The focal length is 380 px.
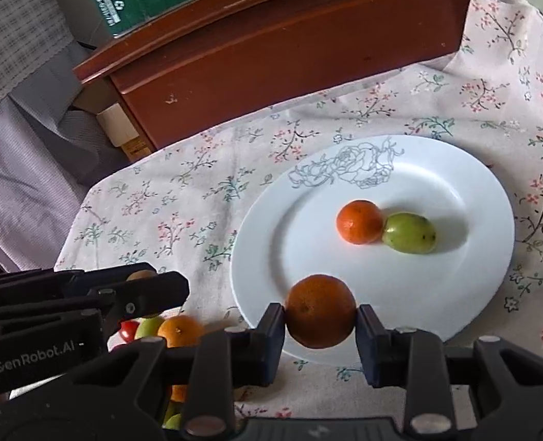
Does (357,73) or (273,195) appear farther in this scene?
(357,73)

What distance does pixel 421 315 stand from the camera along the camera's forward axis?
8.09 inches

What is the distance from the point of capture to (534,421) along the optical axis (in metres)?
0.047

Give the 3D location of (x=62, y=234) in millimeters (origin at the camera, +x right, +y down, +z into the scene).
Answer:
(-405, 25, 660)

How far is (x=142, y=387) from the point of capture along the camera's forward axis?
0.225 ft

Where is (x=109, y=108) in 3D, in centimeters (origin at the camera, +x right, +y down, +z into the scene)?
(-27.9, -18.7, 59.4)

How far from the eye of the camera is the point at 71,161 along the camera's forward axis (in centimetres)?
60.6

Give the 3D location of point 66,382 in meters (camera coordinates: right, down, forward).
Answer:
(-0.043, 0.032, 0.066)

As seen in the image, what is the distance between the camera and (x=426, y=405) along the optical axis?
0.060m

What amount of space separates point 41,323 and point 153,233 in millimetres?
277

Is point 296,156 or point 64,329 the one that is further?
point 296,156

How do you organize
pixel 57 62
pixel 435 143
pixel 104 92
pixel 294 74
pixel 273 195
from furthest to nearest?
pixel 104 92, pixel 57 62, pixel 294 74, pixel 273 195, pixel 435 143

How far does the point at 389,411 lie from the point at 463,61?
0.355m

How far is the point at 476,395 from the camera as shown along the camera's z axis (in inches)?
2.85

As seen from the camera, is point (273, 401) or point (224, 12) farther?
point (224, 12)

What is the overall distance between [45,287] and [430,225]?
0.235m

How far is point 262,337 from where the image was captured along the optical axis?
0.105m

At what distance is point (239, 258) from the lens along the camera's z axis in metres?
0.291

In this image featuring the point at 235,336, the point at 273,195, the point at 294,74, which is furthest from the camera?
the point at 294,74

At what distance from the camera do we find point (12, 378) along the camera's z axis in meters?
0.099

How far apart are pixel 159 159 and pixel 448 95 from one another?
1.170 ft

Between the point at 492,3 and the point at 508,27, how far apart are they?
0.029 meters

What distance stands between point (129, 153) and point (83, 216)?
210 millimetres
